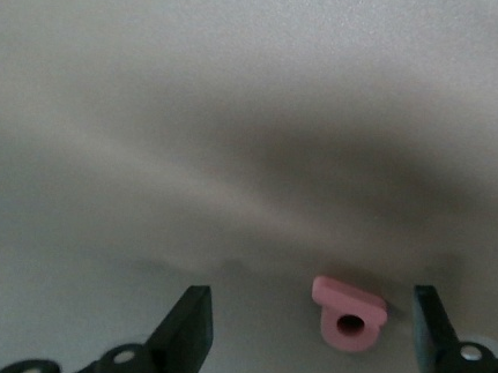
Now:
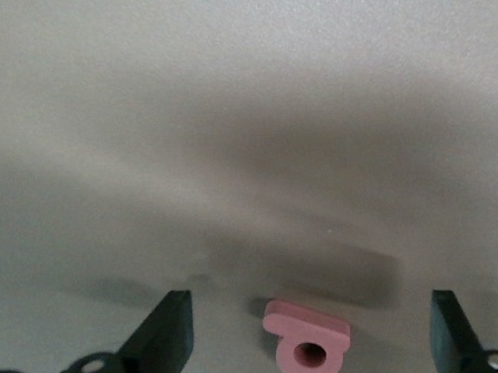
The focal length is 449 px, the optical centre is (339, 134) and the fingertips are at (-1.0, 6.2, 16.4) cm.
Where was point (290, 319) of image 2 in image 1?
[333, 293]
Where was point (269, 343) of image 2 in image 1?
[316, 313]
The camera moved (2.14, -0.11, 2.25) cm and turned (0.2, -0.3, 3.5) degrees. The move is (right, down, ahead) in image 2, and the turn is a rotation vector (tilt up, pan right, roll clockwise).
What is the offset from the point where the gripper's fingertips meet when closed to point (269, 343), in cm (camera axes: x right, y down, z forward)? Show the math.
Match in image 1: (316, 313)
Lens distortion: small
With the camera's turn undone = (316, 313) rotated by (-0.2, 0.3, -3.5) degrees = (329, 316)
Disparity in x = 329 - 269 = 60 px
Pixels from centre = 329 - 339 = -10 px
Depth = (focal length * move right - pixels from centre * move ahead) / disparity = (449 * 2.14 - (-10) * 2.25) / 60 = (960.86 - (-22.5)) / 60 = 983.36 / 60 = 16.4 cm
Right of the camera = (x - centre x) * depth / focal length = (269 - 339) * 16.4 / 449 = -2.6 cm
Down from the camera = (y - centre y) * depth / focal length = (343 - 134) * 16.4 / 449 = 7.6 cm
Offset = (right, down, depth) - fingertips = (-2.6, 7.6, 16.4) - (-1.0, 6.2, 16.4) = (-1.6, 1.4, 0.0) cm
Between the fingers? maybe
